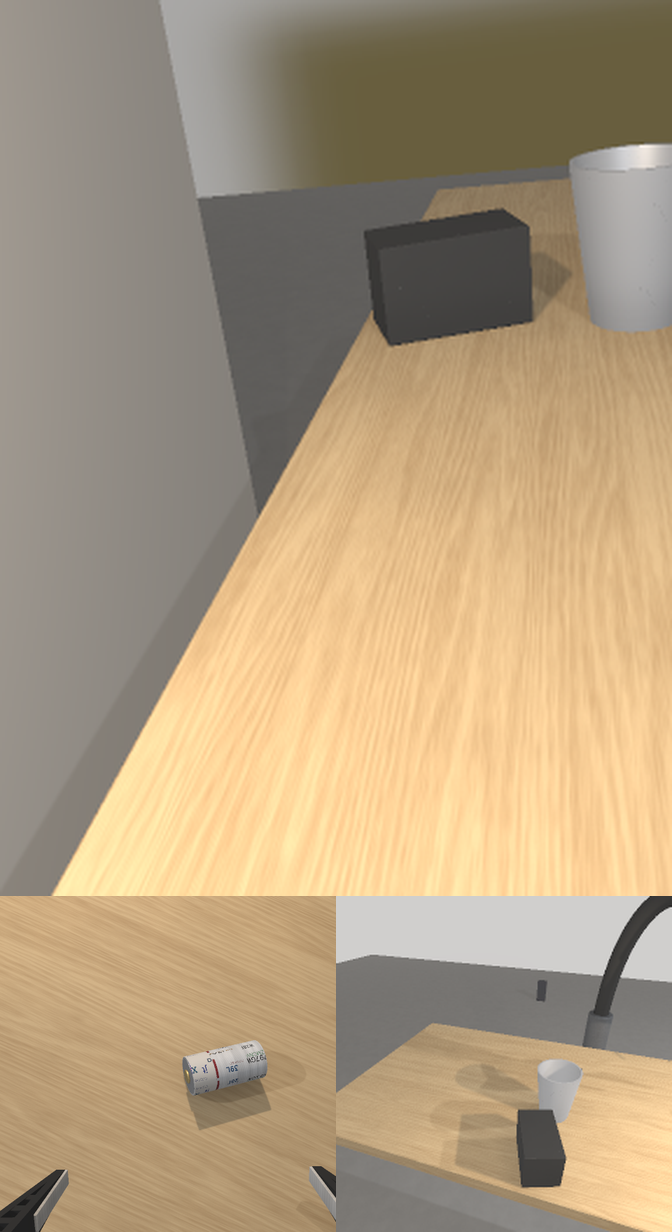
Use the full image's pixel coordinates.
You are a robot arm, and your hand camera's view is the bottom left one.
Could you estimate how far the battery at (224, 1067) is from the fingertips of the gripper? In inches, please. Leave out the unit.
4.0
